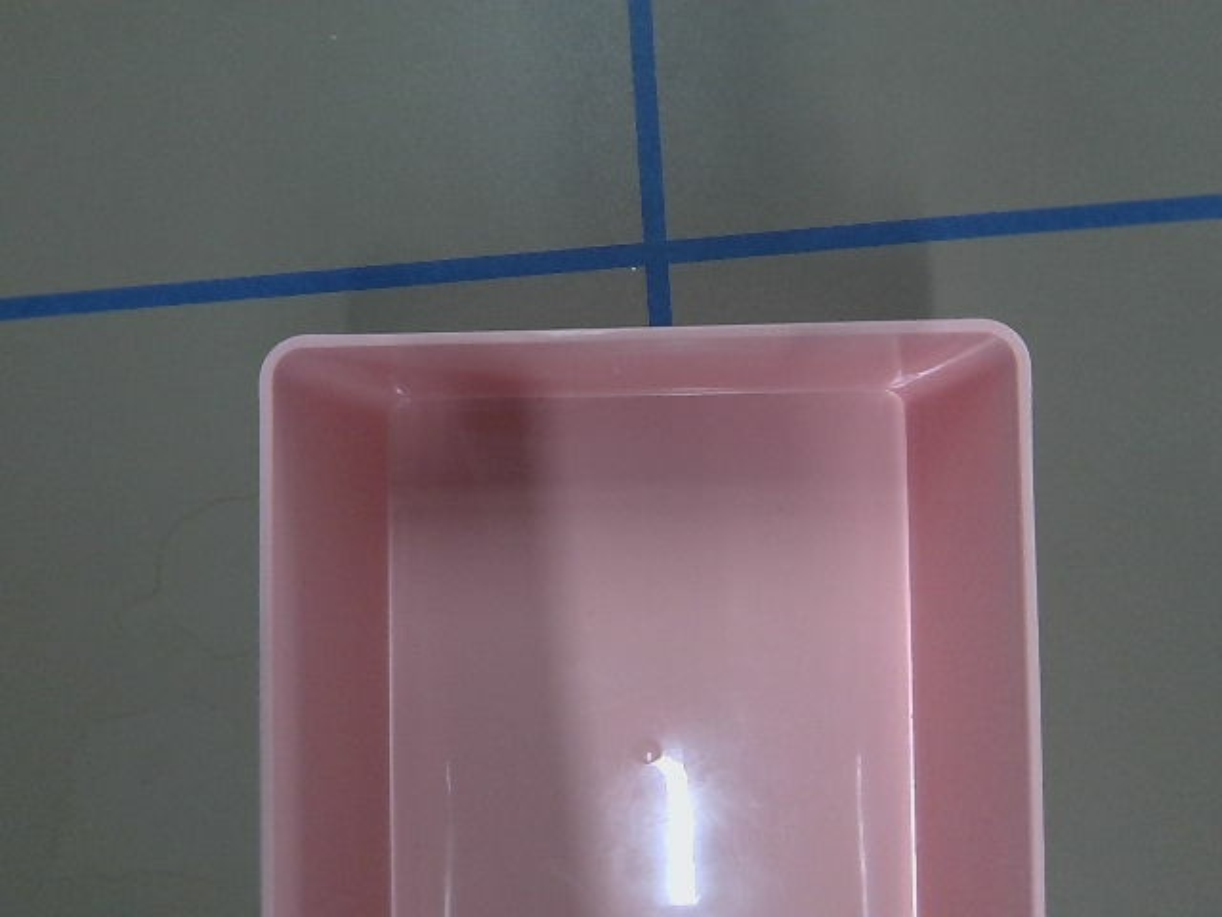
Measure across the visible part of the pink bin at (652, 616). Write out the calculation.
Real span ≈ 24.5 cm
Edges: (264, 618), (1035, 618)
Apparent span = 1035 - 264 = 771 px
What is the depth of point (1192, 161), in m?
0.37
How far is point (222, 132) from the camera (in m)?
0.40
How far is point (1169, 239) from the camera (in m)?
0.37
